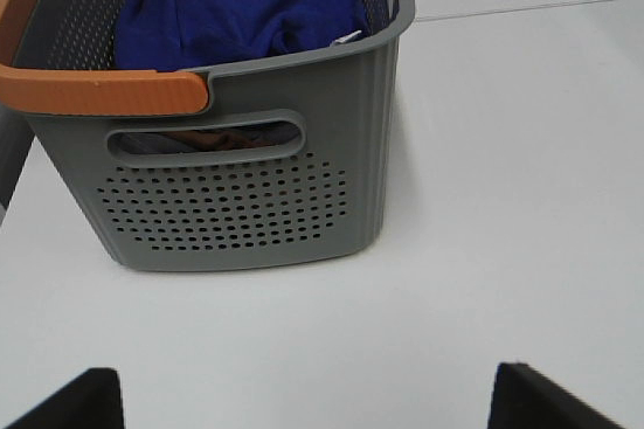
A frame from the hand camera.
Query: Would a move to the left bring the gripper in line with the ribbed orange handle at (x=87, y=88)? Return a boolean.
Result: True
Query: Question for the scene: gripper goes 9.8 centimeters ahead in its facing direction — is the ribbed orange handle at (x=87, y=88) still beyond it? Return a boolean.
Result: True
